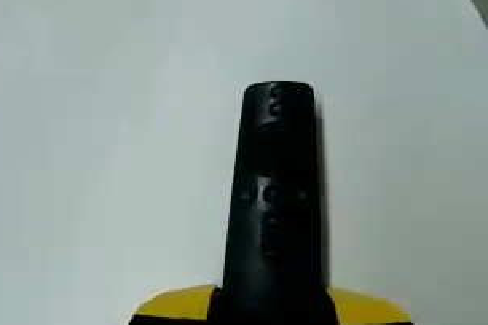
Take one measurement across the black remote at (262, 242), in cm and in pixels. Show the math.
Actual size ≈ 3.6 cm
Endpoints: (226, 240), (322, 247)
Size in pixels = √((322 − 226)² + (247 − 240)²) = 96 px
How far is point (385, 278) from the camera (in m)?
0.13
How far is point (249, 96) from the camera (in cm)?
16.4
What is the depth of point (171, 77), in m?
0.20
